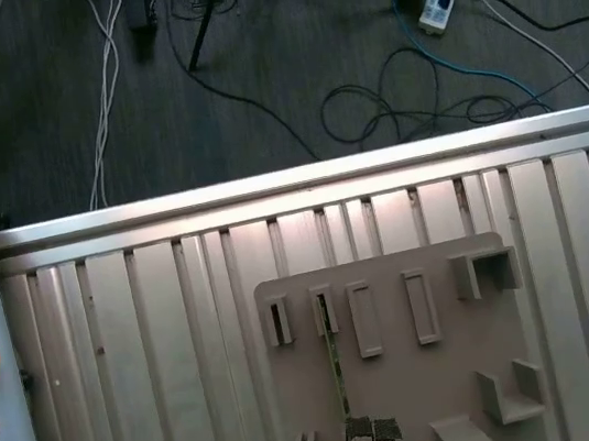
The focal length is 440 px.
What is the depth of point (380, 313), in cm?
35.2
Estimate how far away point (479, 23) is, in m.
1.243
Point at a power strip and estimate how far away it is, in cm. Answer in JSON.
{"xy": [434, 19], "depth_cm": 121.2}
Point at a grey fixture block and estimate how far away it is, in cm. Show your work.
Pixel: (494, 263)
Edge pixels: (456, 280), (517, 266)
Span in the image = sqrt((517 - 456)^2 + (280 - 266)^2) = 63 px
Real span ≈ 4.6 cm
Distance from the camera = focal length * real span / span in the image = 440 * 4.6 / 63 = 32.1 cm
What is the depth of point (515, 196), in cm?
36.8
